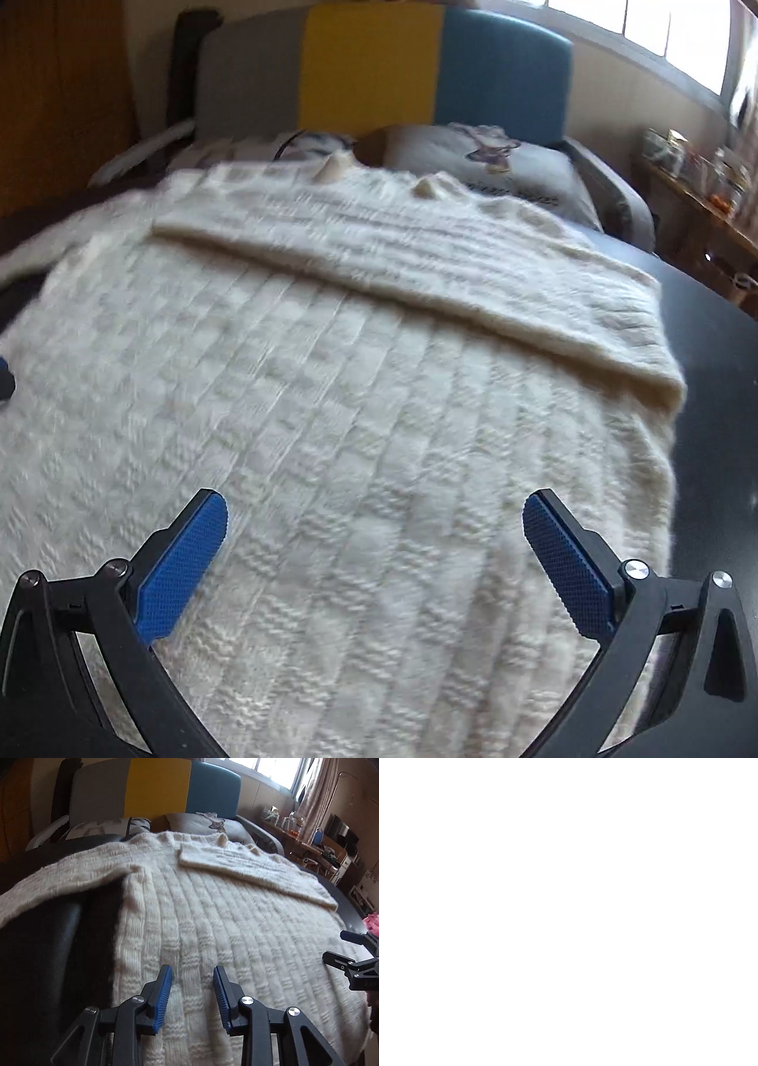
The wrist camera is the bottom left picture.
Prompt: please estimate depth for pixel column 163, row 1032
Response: 8.3cm

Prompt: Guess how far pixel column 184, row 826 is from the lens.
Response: 76.1cm

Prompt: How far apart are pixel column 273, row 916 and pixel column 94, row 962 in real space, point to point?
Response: 22.3cm

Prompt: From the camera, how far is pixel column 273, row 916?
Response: 20.1cm

